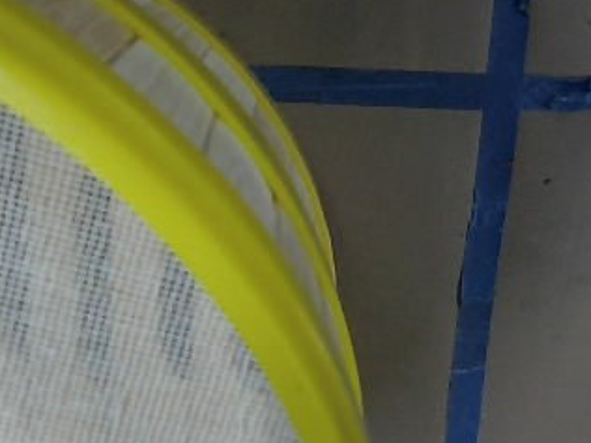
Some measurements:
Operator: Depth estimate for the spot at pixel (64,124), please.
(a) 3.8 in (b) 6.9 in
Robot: a
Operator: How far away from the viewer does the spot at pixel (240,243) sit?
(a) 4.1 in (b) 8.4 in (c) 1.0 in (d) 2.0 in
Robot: a
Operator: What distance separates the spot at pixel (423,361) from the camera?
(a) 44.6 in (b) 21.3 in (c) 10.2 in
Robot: c
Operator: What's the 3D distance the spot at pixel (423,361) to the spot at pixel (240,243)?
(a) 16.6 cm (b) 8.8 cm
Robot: a
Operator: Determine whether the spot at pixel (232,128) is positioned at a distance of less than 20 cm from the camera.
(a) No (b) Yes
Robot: b
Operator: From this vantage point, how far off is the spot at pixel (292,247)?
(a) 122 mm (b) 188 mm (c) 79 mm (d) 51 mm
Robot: a
